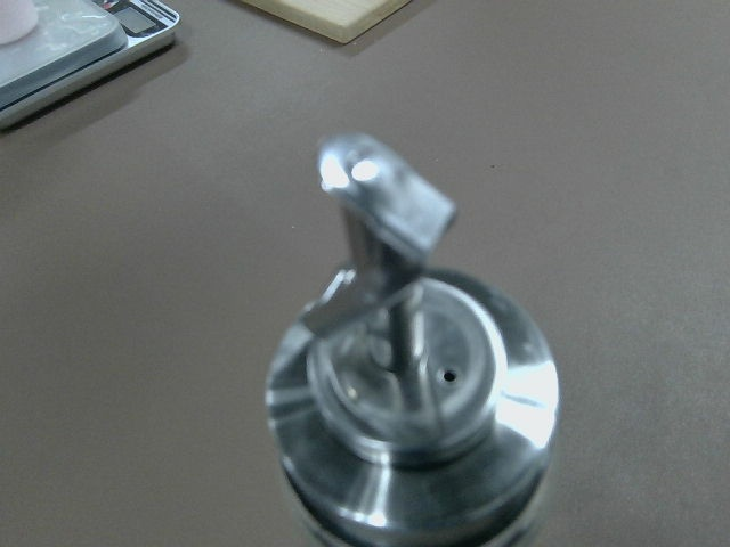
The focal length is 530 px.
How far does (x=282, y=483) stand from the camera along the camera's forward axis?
0.800ft

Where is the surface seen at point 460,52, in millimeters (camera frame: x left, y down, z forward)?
(-79, -184, 443)

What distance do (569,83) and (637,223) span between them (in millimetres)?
144

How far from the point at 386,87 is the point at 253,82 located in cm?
11.5

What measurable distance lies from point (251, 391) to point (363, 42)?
0.335m

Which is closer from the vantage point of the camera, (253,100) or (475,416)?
(475,416)

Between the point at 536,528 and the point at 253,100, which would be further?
the point at 253,100

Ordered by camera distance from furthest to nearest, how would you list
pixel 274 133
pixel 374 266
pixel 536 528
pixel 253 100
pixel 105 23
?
pixel 105 23
pixel 253 100
pixel 274 133
pixel 536 528
pixel 374 266

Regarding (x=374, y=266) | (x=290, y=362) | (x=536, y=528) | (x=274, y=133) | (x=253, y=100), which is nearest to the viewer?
(x=374, y=266)

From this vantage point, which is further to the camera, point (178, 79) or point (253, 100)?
point (178, 79)

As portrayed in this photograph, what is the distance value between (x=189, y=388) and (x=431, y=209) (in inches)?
8.31

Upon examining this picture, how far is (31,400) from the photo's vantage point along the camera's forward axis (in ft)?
0.932

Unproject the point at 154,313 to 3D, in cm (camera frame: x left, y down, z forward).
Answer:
(12.5, 2.5, 31.1)

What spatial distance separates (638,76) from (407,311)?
0.369 m

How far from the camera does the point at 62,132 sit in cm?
43.3

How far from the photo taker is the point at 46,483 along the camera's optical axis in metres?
0.255

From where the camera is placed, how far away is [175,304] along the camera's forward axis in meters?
0.313

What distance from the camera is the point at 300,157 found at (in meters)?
0.383

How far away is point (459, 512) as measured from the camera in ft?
0.420

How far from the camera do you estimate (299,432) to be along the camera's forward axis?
141 millimetres

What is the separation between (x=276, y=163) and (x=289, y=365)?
25.3 cm

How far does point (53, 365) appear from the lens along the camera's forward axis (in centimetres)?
29.6

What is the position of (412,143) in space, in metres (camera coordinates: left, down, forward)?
(-0.033, -0.093, 0.380)
